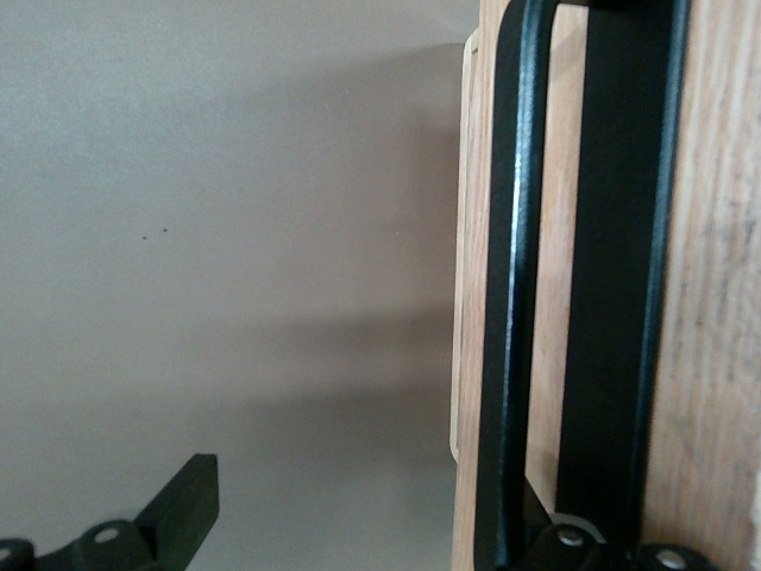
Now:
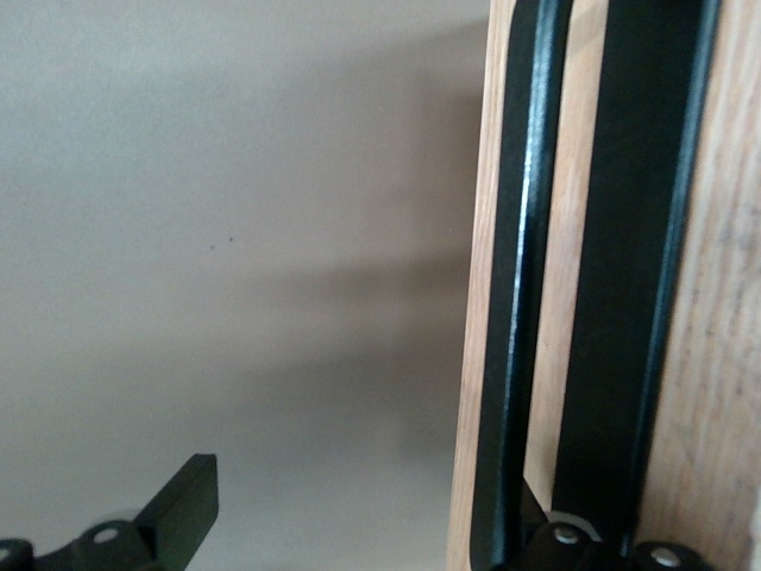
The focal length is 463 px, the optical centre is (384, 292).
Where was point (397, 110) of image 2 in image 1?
[341, 108]
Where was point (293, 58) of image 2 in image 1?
[233, 51]
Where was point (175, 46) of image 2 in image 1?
[110, 31]
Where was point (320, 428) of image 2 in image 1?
[253, 440]
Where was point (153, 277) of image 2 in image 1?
[76, 267]
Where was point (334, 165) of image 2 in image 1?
[274, 161]
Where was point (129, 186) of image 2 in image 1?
[53, 169]
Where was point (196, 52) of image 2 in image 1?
[132, 38]
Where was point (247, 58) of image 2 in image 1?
[186, 48]
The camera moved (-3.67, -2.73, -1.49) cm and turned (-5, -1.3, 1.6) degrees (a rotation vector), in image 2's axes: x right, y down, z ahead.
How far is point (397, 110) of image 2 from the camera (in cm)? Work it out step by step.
Same point in image 1: (341, 108)
Lens distortion: small
With the camera's turn undone = (341, 108) rotated by (5, 1.3, -1.6) degrees = (344, 61)
Disparity in x = 344 − 397 = -53 px
Pixels from centre = 344 − 384 = -40 px
Depth = (focal length × move right − pixels from centre × move ahead) / disparity = (463 × (-3.67) − (-40) × (-1.49)) / (-53) = (-1699.21 − 59.6) / (-53) = -1758.81 / (-53) = 33.2 cm
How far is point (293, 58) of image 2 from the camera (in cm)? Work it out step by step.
Same point in image 1: (233, 51)
Lens distortion: small
With the camera's turn undone = (233, 51) rotated by (5, 1.3, -1.6) degrees = (230, 4)
Disparity in x = 230 − 293 = -63 px
Pixels from centre = 230 − 384 = -154 px
Depth = (focal length × move right − pixels from centre × move ahead) / disparity = (463 × (-3.67) − (-154) × (-1.49)) / (-63) = (-1699.21 − 229.46) / (-63) = -1928.67 / (-63) = 30.6 cm
